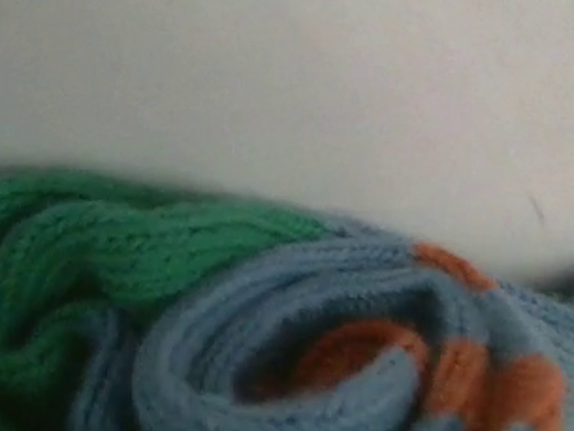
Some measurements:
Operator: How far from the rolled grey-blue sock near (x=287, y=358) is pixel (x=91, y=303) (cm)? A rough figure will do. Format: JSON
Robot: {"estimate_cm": 2}
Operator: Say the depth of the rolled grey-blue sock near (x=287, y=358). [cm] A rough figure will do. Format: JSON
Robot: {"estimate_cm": 8}
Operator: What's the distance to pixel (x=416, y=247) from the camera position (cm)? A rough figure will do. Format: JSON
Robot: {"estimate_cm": 8}
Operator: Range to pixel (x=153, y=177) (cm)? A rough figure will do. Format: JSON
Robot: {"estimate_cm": 7}
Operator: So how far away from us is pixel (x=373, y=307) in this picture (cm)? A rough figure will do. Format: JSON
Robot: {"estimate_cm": 8}
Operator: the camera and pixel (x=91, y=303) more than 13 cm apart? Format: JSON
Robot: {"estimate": false}
